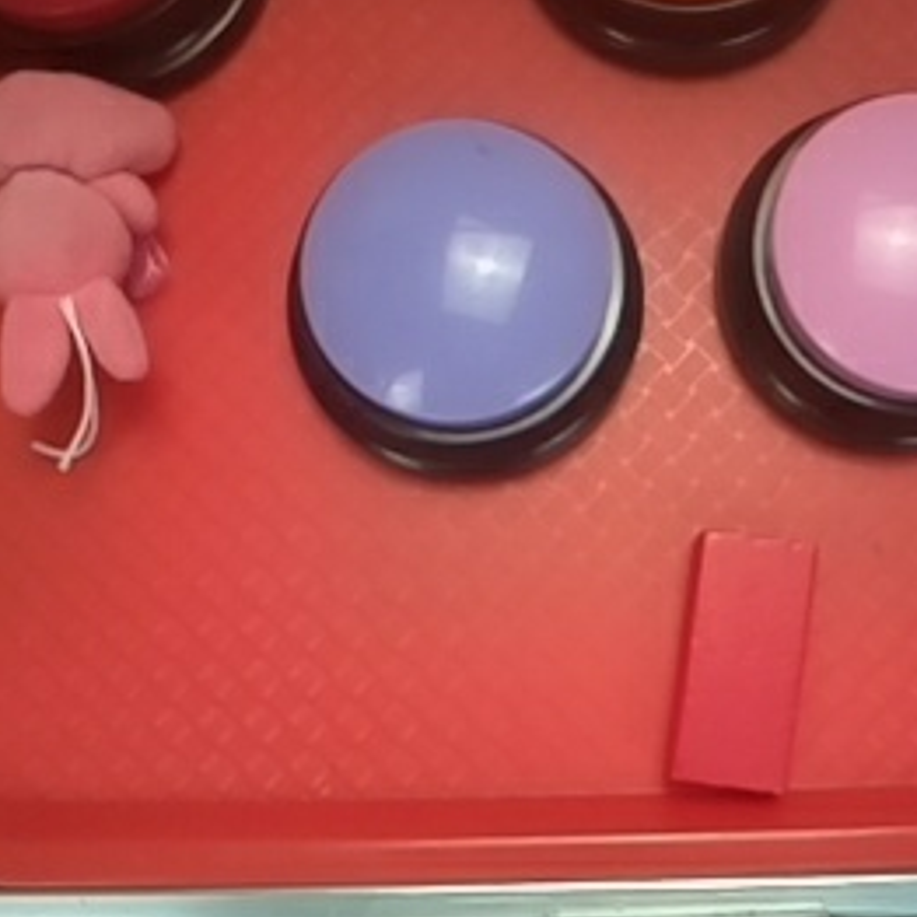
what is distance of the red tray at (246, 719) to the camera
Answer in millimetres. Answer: Estimated at 287 mm.
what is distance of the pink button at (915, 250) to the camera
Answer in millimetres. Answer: Estimated at 262 mm.
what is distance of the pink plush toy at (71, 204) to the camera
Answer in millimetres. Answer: Estimated at 264 mm.
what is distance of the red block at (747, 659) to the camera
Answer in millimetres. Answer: Estimated at 279 mm.
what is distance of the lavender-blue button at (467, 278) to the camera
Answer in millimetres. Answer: Estimated at 258 mm.
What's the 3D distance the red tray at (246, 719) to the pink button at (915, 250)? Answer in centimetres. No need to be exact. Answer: About 20 cm apart.
